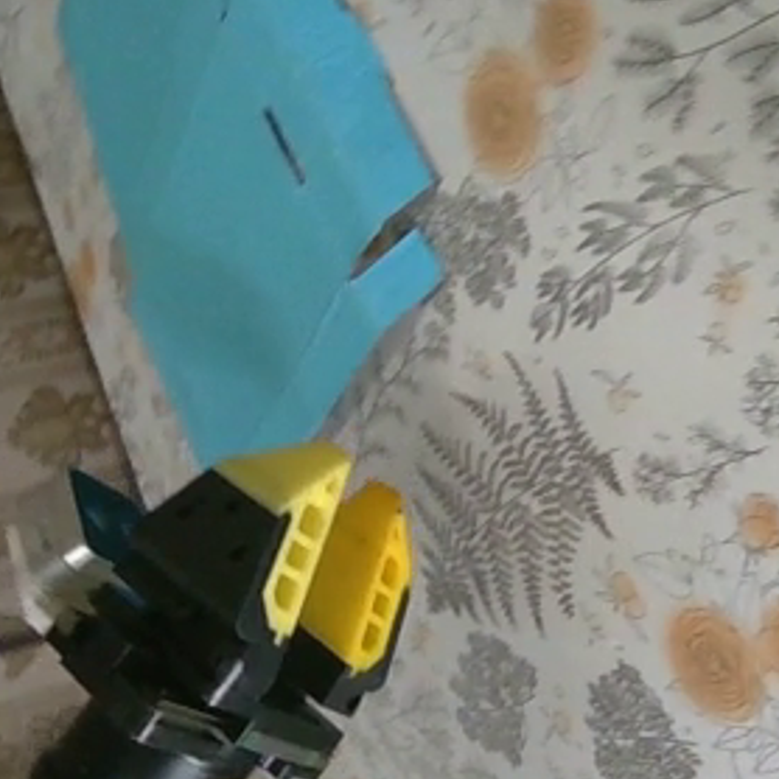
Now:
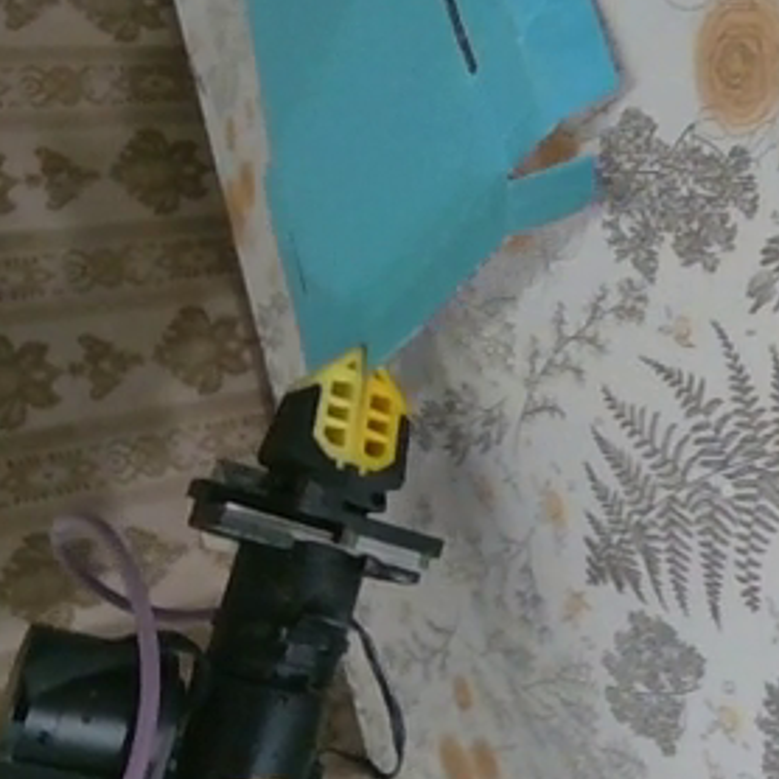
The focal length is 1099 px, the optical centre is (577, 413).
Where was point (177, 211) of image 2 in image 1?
[23, 294]
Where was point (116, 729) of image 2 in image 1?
moved
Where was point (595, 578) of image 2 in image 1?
[435, 606]
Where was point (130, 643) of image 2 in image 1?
moved
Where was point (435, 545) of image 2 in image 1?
hidden
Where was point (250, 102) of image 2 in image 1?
[84, 182]
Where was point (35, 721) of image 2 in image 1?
moved
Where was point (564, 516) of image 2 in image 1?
hidden
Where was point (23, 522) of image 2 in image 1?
out of view
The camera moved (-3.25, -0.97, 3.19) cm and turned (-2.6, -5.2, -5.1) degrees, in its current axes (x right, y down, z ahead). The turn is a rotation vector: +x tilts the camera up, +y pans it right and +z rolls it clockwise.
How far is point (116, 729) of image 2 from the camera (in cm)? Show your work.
Match in image 1: it moved, so can't triangulate
Depth by eye ≈ 41.8 cm
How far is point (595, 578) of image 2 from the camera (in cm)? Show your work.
Match in image 1: (435, 606)
Lens distortion: small
With the camera's turn undone = (435, 606) rotated by (2.6, 5.2, 5.1) degrees = (522, 545)
Disparity in x = 522 - 595 = -73 px
Pixels from centre = 522 - 577 = -55 px
Depth = (focal length × move right - pixels from centre × move ahead) / disparity = (1099 × (-3.25) - (-55) × 3.19) / (-73) = (-3571.75 - (-175.45)) / (-73) = -3396.3 / (-73) = 46.5 cm
